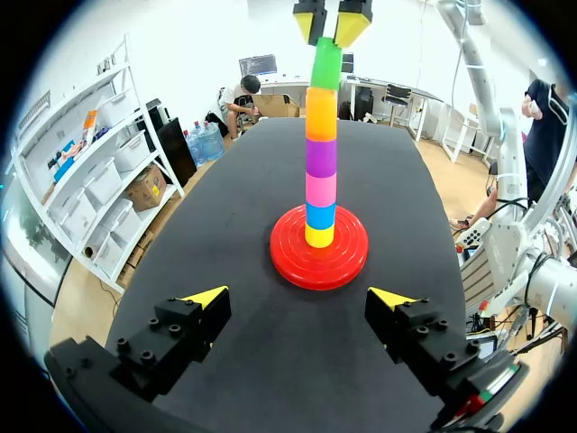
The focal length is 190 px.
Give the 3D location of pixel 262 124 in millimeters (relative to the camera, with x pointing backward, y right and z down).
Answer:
(-769, -156, -431)

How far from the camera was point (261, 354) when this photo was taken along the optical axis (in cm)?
21.4

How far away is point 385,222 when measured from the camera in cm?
35.9

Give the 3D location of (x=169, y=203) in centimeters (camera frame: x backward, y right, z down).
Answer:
(-152.7, -122.5, -16.6)

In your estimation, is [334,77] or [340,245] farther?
[340,245]

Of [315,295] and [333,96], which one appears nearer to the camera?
[333,96]

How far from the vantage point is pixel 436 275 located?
0.881 feet

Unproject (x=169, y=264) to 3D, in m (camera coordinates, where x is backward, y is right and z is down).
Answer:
(-0.315, -0.261, 0.089)

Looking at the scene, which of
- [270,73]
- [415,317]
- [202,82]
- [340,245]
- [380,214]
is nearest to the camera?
[415,317]

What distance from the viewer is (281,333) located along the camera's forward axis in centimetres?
23.5

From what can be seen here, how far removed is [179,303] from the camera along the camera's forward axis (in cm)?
6.3

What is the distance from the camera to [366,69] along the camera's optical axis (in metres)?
2.01

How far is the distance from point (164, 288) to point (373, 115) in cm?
311.3

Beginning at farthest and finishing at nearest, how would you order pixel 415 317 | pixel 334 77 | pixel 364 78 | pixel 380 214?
pixel 364 78 > pixel 380 214 > pixel 334 77 > pixel 415 317

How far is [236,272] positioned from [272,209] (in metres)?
0.16

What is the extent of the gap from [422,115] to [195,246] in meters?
2.81

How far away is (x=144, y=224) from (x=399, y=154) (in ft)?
5.68

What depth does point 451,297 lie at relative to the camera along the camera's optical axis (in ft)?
0.77

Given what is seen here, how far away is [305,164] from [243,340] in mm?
447

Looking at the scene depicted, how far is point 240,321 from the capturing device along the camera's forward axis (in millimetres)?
248

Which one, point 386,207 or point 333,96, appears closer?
point 333,96

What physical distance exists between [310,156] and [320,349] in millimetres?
248

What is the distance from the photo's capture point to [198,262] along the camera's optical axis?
319 mm
